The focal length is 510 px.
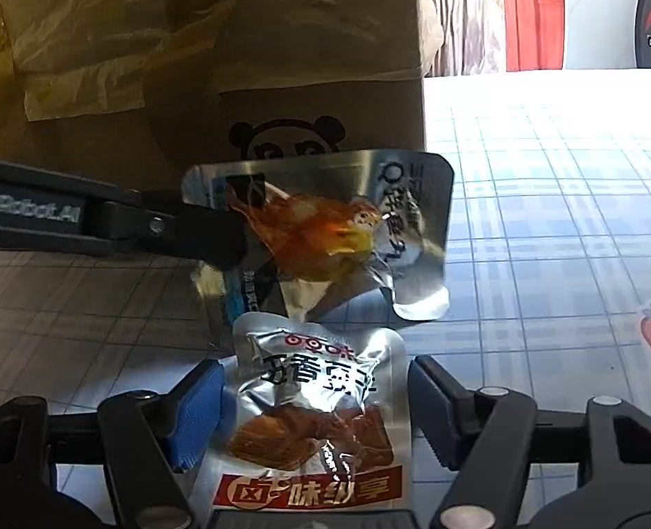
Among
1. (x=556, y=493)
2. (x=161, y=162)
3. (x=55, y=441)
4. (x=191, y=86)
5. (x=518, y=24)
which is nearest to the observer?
(x=55, y=441)

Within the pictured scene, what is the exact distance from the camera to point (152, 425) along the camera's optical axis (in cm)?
8.9

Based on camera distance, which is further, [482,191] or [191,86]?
[482,191]

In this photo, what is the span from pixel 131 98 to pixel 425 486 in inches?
6.95

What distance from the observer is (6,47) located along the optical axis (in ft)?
0.61

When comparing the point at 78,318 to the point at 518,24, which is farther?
the point at 518,24

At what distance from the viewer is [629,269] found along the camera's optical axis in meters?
0.19

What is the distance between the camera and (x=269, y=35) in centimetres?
17.0

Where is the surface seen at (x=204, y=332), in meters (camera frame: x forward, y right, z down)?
(0.203, -0.048, 0.027)

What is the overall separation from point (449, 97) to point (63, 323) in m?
0.30

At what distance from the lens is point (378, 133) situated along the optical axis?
191 mm

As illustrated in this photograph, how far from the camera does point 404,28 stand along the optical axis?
16.3 centimetres

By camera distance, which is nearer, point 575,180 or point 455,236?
point 455,236

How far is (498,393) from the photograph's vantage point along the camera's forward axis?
0.10 m

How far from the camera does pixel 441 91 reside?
37.7 centimetres

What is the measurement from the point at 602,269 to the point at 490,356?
0.227ft

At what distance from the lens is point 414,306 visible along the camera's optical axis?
18.3 cm

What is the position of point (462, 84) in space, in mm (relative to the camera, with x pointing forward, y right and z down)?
(386, 110, -142)

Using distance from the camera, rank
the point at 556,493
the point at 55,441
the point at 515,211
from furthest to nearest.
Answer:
the point at 515,211
the point at 556,493
the point at 55,441

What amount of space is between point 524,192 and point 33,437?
0.791 feet

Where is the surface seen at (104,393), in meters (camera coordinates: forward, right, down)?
(0.183, -0.085, 0.051)

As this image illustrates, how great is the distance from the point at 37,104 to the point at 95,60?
41mm

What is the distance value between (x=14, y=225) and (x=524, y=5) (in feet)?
2.11
